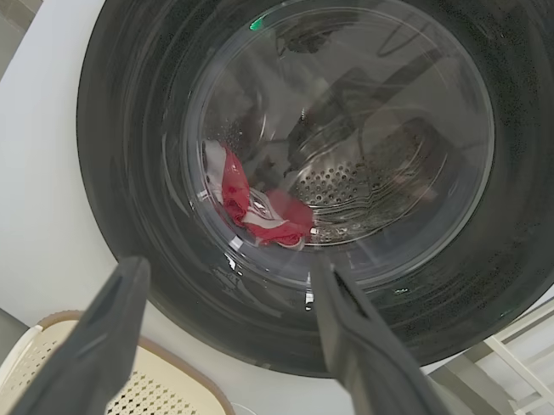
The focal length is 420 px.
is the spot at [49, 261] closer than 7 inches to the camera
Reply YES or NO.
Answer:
NO
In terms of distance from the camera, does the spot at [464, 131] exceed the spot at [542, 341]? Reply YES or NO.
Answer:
NO
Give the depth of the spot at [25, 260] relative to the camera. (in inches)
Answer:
About 17 inches
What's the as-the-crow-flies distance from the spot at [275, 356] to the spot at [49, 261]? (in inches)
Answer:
About 10 inches
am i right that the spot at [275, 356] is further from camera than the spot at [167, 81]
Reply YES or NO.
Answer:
YES
